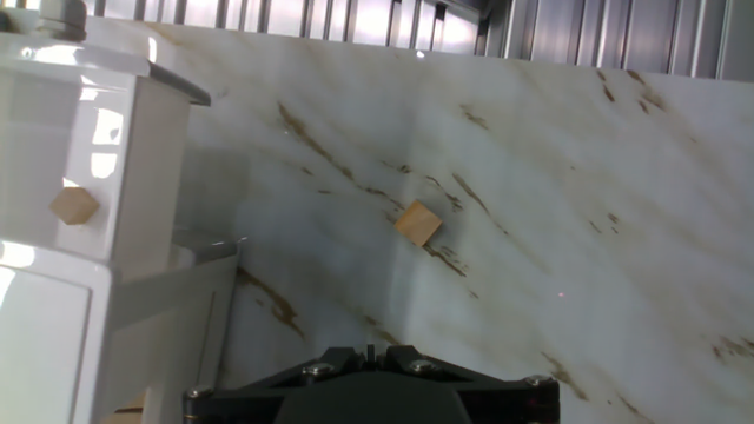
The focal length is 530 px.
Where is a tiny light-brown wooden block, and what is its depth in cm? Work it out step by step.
Pixel: (417, 224)
Edge pixels: (405, 213), (431, 235)
Size in the image = √((431 − 405)² + (235 − 213)²) = 34 px
Real size ≈ 2.9 cm
Distance from the camera = focal length × real size ÷ size in the image = 530 × 2.9 ÷ 34 = 45.2 cm
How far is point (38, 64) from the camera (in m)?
0.309
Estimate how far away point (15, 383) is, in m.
0.295
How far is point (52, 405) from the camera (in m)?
0.292
